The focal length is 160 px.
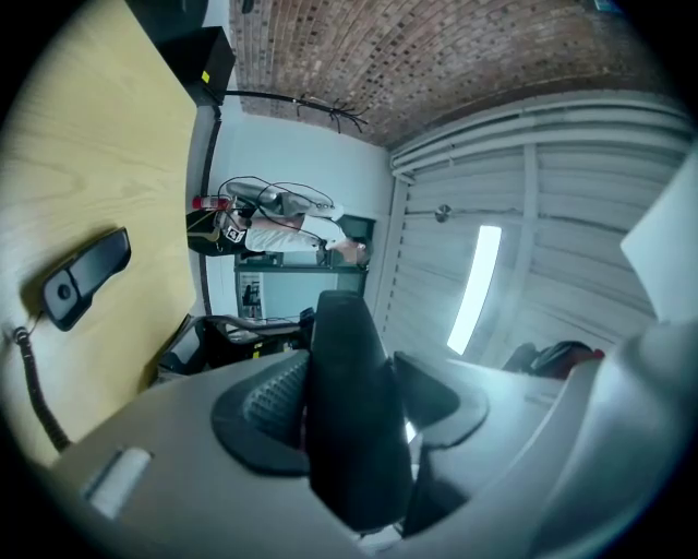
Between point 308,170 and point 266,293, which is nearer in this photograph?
point 308,170

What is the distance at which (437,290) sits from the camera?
196.9 centimetres

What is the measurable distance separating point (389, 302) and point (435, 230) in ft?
4.631

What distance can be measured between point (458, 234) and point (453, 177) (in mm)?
743

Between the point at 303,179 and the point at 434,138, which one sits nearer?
the point at 434,138

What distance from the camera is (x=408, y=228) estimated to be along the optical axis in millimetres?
2462

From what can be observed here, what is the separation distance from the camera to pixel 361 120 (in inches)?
53.05

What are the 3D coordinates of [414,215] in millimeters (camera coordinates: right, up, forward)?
(952, 891, 2340)

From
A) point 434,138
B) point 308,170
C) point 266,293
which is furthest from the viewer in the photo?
point 266,293

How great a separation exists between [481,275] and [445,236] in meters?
0.868

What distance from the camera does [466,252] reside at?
64.06 inches

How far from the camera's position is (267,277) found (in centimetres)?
242.4

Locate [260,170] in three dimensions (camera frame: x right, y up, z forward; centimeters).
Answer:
(-113.8, 128.3, 169.7)

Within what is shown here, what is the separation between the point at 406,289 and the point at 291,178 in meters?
2.267

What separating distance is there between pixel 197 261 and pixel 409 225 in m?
3.042

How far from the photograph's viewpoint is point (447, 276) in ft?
6.062

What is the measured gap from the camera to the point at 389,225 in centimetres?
251.9

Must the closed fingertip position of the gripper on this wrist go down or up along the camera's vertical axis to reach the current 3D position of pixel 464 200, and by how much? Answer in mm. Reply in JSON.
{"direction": "up", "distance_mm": 915}

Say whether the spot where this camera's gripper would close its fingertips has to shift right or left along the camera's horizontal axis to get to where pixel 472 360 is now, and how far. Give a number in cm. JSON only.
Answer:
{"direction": "right", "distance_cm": 128.9}

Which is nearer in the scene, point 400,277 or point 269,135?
point 269,135

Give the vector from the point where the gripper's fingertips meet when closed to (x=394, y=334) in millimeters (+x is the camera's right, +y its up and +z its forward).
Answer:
(707, -969, 2554)

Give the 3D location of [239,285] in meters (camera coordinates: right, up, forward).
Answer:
(-1.735, -0.172, 2.258)

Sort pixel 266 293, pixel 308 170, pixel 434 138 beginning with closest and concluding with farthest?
pixel 434 138, pixel 308 170, pixel 266 293

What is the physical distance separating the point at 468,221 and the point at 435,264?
67.4 cm

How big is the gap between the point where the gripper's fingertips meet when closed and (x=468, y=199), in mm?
2162

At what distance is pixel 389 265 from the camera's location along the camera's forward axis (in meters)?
2.684

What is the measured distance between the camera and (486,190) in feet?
4.434
